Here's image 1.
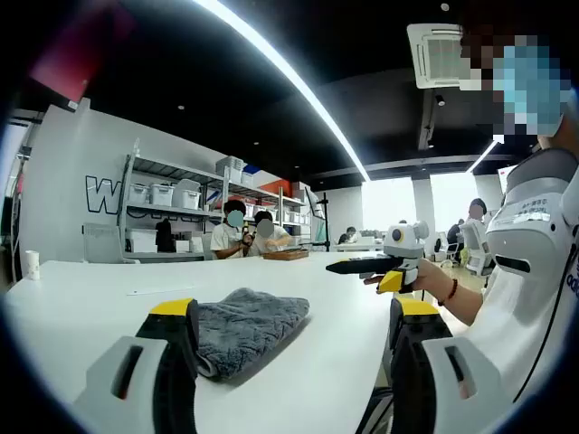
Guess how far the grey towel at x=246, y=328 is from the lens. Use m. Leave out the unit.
0.23

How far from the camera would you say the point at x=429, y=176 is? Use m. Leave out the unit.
4.83

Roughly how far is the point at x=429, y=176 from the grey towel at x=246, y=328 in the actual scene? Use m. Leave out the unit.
6.50

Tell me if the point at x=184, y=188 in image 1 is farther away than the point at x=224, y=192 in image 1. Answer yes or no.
no

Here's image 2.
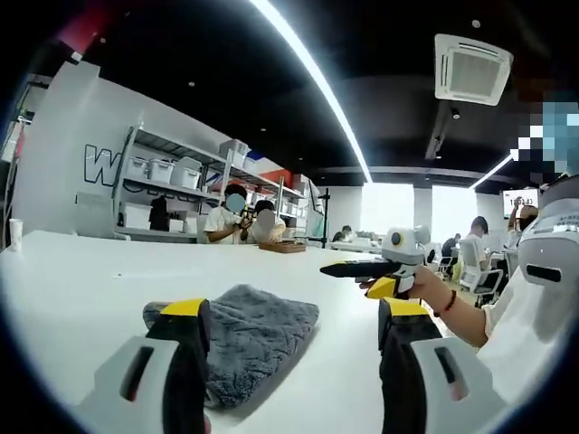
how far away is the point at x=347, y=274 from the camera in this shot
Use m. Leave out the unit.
0.31

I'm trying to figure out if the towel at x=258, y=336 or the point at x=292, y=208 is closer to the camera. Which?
towel at x=258, y=336

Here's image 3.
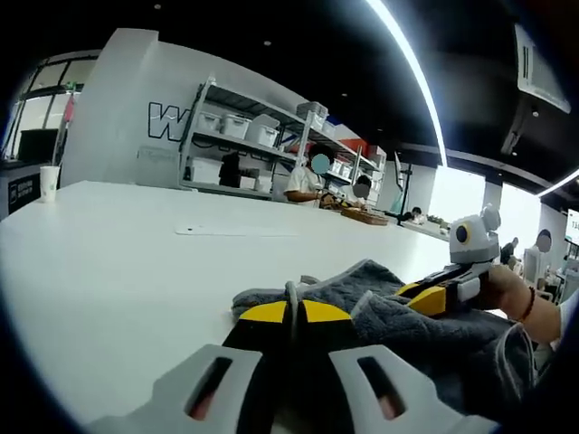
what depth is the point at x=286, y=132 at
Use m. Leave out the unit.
2.98

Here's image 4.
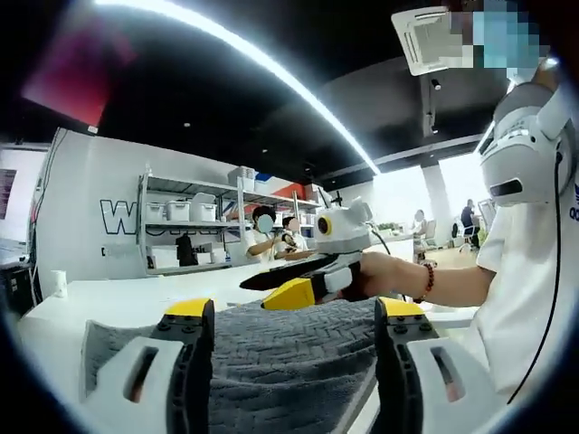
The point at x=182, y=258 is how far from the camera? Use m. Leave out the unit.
2.22

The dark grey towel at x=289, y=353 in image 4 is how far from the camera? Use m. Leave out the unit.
0.19

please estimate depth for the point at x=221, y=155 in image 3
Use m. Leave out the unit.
2.44

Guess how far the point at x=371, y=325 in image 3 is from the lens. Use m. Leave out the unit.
0.12

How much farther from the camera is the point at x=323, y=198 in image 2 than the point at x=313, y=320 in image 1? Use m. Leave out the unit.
2.01

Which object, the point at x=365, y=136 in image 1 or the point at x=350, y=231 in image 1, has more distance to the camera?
point at x=350, y=231 in image 1

